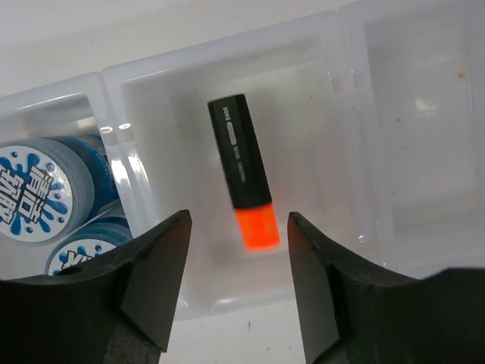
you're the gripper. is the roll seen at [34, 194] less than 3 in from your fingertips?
No

